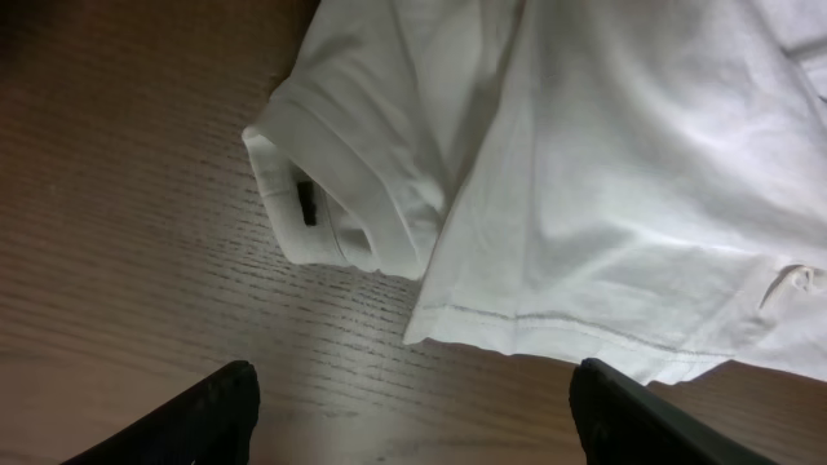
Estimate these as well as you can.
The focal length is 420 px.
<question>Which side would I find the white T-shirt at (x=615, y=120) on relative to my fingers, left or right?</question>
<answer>Right</answer>
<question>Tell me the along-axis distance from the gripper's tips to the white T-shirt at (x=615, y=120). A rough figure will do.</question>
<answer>~9 centimetres</answer>
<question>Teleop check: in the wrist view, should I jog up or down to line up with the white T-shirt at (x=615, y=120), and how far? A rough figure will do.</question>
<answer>4 centimetres up</answer>
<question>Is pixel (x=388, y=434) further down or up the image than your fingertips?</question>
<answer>Down</answer>
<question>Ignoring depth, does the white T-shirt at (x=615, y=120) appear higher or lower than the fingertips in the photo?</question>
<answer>Higher</answer>
